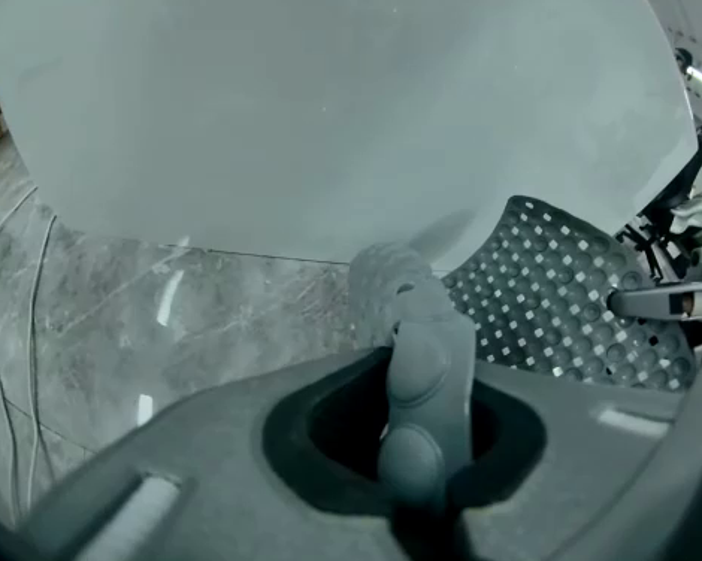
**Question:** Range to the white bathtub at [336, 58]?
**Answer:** 0.150 metres

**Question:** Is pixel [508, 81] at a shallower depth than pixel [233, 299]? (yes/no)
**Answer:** yes

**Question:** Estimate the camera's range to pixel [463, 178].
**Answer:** 0.270 metres

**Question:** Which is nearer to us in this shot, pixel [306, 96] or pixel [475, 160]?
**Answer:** pixel [306, 96]

